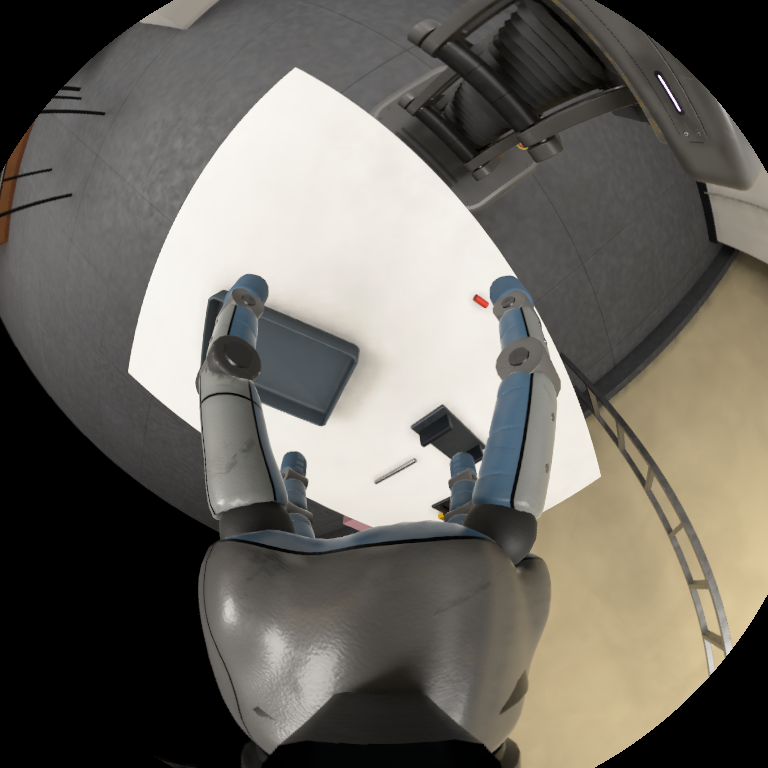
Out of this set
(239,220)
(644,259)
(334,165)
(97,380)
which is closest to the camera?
(334,165)

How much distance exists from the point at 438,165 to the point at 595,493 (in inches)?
62.98

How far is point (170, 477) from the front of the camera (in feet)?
6.28

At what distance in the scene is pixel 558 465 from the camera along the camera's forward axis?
54.1cm

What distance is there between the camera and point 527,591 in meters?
0.03

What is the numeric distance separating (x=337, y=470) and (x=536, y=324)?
514 mm

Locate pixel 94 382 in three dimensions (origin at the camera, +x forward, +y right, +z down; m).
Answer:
(1.254, -2.444, -0.013)

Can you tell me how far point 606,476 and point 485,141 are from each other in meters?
1.55

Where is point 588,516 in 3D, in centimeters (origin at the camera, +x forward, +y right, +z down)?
(95.3, 105.8, 68.5)

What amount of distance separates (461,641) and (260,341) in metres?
0.39

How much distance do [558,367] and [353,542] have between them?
461 mm

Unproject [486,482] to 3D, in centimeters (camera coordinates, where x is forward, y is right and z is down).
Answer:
(4.7, 2.0, 2.0)

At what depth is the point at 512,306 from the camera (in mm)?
77

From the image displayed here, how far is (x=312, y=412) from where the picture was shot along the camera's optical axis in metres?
0.41

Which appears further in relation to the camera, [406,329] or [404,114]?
[404,114]

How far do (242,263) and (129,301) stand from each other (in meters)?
1.45

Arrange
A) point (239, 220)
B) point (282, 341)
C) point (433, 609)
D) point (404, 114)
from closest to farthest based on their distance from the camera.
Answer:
1. point (433, 609)
2. point (239, 220)
3. point (282, 341)
4. point (404, 114)

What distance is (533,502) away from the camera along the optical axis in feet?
0.14

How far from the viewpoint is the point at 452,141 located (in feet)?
1.23

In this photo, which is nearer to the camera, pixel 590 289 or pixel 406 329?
pixel 406 329

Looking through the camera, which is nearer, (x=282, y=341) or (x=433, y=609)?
(x=433, y=609)

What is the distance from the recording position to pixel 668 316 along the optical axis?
3.138ft

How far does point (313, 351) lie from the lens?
360mm
